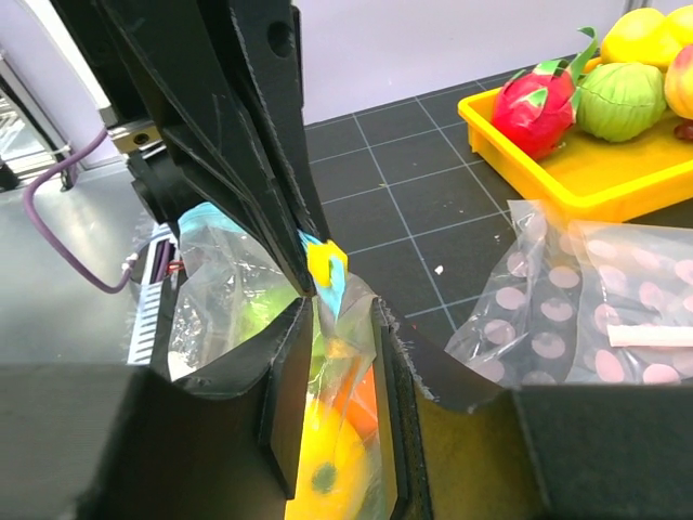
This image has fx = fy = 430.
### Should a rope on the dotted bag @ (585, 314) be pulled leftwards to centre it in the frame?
Yes.

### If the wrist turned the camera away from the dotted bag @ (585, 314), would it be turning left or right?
Left.

